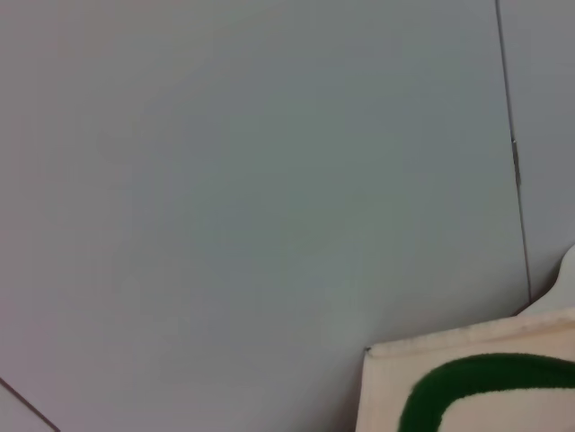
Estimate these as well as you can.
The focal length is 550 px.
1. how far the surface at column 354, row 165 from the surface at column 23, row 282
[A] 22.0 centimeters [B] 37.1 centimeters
[A] 22.0 centimeters
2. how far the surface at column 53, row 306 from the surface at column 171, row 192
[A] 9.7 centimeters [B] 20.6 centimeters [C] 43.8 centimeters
[A] 9.7 centimeters
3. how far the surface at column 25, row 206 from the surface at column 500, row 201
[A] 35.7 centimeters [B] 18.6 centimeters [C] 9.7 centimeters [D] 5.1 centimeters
[A] 35.7 centimeters
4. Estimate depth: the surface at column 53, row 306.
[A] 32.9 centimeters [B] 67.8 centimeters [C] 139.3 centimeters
[A] 32.9 centimeters
